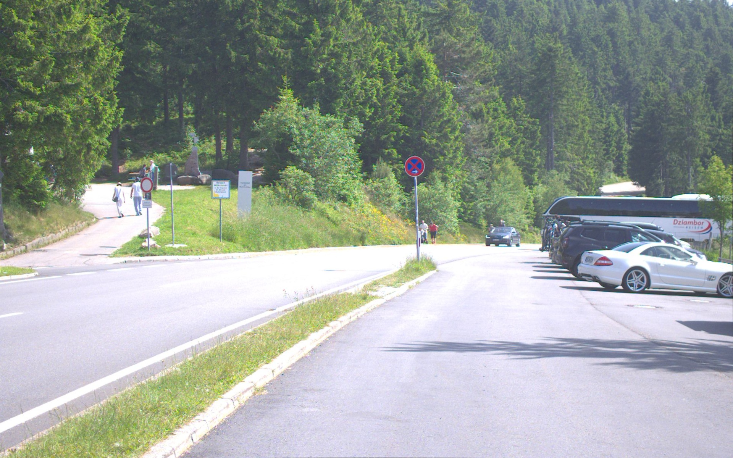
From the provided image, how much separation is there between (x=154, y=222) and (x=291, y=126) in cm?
2186

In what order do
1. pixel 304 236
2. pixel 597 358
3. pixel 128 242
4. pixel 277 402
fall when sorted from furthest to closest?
pixel 304 236 > pixel 128 242 > pixel 597 358 > pixel 277 402

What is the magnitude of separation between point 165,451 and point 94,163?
49787 mm

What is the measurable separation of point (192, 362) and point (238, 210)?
55.7 m

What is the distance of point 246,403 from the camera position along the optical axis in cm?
999

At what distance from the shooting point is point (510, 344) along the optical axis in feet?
53.3

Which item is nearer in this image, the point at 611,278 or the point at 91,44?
the point at 611,278

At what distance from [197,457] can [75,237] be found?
46250mm

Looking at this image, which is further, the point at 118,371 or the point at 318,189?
the point at 318,189

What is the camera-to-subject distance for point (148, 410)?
358 inches

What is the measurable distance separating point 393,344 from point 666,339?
14.4 ft

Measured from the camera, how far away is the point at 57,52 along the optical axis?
47186mm

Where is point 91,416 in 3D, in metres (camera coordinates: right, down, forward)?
(-1.94, 1.37, 9.35)

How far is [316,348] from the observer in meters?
14.3

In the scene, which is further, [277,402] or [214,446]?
[277,402]

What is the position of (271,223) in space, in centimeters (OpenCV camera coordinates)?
(-435, -4, 6143)

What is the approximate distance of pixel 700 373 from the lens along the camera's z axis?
13.2 metres

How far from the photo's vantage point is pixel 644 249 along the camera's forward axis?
1277 inches

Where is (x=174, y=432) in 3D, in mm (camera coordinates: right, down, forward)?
(-1225, 1336, 8451)

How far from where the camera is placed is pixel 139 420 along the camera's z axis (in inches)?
335

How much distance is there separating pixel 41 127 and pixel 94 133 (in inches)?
77.0

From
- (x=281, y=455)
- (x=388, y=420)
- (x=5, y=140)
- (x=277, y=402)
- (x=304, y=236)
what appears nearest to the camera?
(x=281, y=455)

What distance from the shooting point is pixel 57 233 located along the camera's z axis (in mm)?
51468
